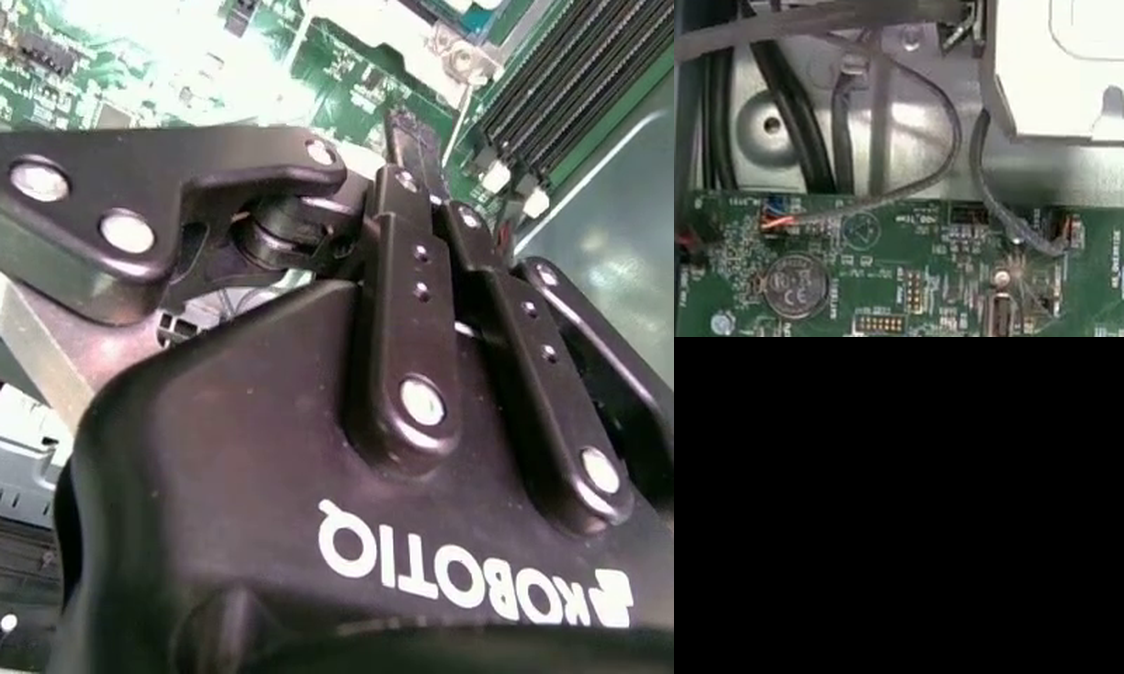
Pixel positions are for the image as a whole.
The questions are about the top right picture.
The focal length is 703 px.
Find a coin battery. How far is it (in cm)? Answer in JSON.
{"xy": [792, 285], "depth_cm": 22.3}
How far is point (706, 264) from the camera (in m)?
0.23
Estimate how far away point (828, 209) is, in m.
0.23
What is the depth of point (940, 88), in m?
0.24
